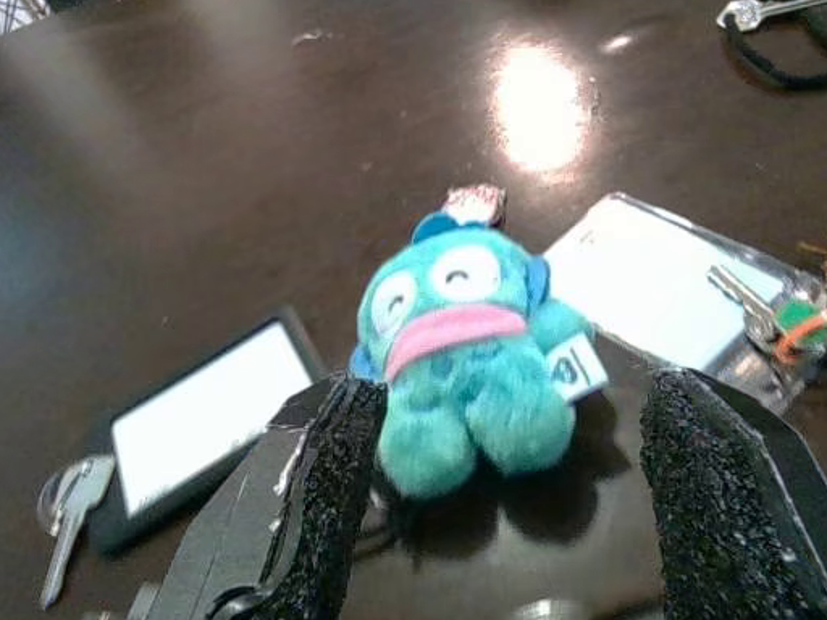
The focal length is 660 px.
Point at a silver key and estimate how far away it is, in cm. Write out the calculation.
Location: (86, 490)
Edge pixels: (41, 606), (98, 457)
Size in the image = sqrt((98 - 41)^2 + (606 - 457)^2) = 160 px
Actual size ≈ 5.3 cm
Distance = focal length * actual size / size in the image = 660 * 5.3 / 160 = 21.9 cm
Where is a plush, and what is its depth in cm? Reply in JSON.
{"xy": [459, 323], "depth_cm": 19.9}
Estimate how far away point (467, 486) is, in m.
0.208
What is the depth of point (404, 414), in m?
0.191
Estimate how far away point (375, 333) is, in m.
0.220
